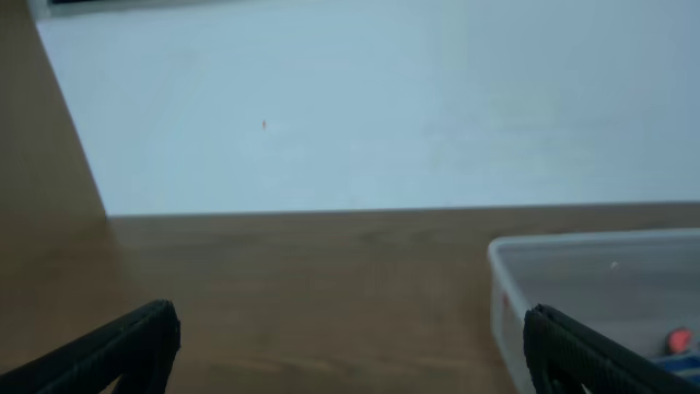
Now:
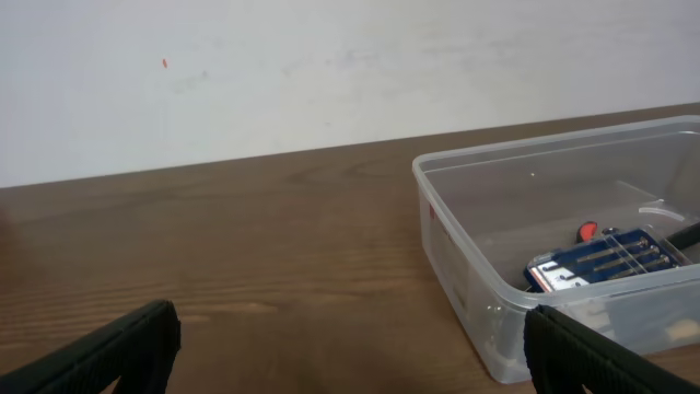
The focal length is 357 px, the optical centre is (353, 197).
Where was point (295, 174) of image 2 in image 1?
[367, 234]
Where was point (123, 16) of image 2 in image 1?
[237, 85]
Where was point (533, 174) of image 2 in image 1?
[615, 269]
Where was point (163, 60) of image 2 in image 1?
[263, 122]
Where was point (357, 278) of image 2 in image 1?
[423, 352]
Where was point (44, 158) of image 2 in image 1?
[153, 194]
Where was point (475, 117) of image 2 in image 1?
[550, 194]
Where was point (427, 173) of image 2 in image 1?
[504, 258]
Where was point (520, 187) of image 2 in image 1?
[600, 280]
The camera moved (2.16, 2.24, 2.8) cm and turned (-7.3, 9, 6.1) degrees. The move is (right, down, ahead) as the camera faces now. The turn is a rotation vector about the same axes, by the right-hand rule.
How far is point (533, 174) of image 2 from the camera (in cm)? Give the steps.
Same point in image 1: (615, 269)
Lens distortion: small
Without the rotation = (615, 269) rotated by (7.3, -9, -6.1) degrees = (538, 196)
Parallax in y = 196 - 174 = 22 px
Pixels from centre = 196 - 197 = -1 px
Depth = (focal length × move down - pixels from centre × move ahead) / parallax = (357 × 2.24 - (-1) × 2.8) / 22 = (799.68 - (-2.8)) / 22 = 802.48 / 22 = 36.5 cm
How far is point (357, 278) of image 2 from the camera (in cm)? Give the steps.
Same point in image 1: (423, 352)
Lens distortion: small
Without the rotation = (423, 352) rotated by (7.3, -9, -6.1) degrees = (377, 293)
Parallax in x = 377 - 357 = 20 px
Pixels from centre = 377 - 353 = 24 px
Depth = (focal length × move right - pixels from centre × move ahead) / parallax = (357 × 2.16 - 24 × 2.8) / 20 = (771.12 - 67.2) / 20 = 703.92 / 20 = 35.2 cm
